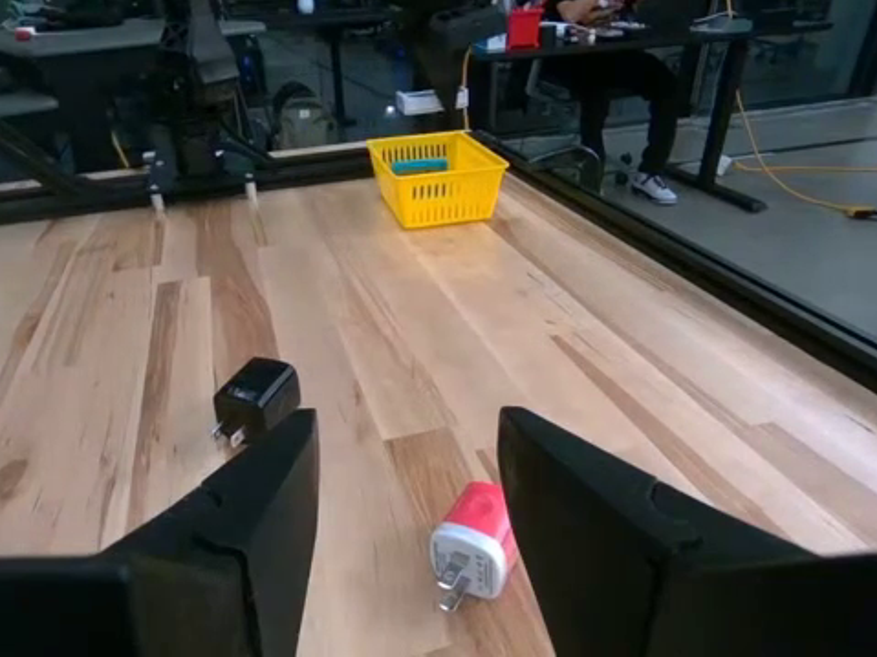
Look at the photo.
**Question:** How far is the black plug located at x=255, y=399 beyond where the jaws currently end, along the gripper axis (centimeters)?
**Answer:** 18.1 centimetres

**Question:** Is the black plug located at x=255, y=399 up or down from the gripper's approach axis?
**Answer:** down

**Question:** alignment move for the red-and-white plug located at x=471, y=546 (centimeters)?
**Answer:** 3.1 centimetres right, 9.8 centimetres down

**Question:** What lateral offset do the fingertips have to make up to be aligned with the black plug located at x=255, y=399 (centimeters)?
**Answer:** 6.6 centimetres left

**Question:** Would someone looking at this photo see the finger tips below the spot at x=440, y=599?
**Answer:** no

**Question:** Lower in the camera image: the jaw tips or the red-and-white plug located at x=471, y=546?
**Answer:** the red-and-white plug located at x=471, y=546

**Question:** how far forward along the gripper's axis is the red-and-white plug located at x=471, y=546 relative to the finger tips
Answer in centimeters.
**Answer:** 8.2 centimetres

